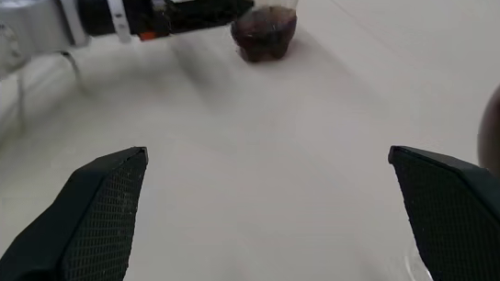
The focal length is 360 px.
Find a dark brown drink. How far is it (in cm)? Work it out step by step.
Pixel: (262, 34)
Edge pixels: (233, 37), (295, 30)
Apparent span = √((295 - 233)² + (37 - 30)²) = 62 px
Real span ≈ 6.2 cm
Distance = focal length × real span / apparent span = 360 × 6.2 / 62 = 36.0 cm
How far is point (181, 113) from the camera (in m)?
0.335
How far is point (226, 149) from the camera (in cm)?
30.2
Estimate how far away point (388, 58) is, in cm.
36.6
